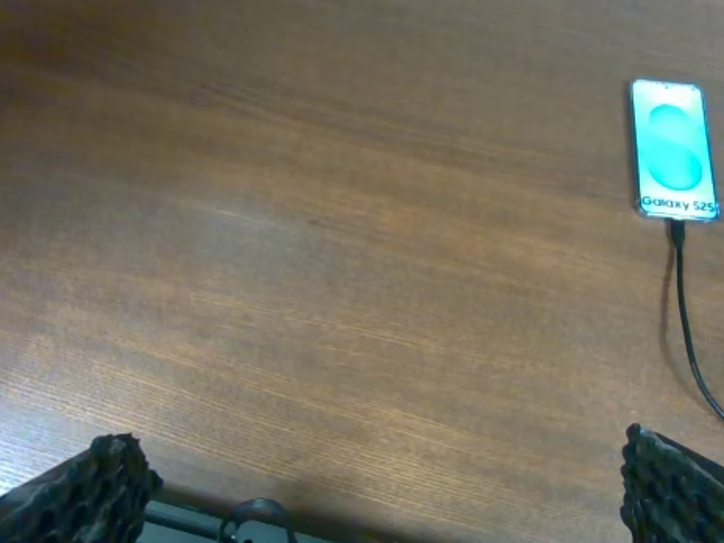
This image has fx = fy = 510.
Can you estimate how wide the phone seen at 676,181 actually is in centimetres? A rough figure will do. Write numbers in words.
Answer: Seven centimetres
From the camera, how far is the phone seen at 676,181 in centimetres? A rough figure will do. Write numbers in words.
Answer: Forty-five centimetres
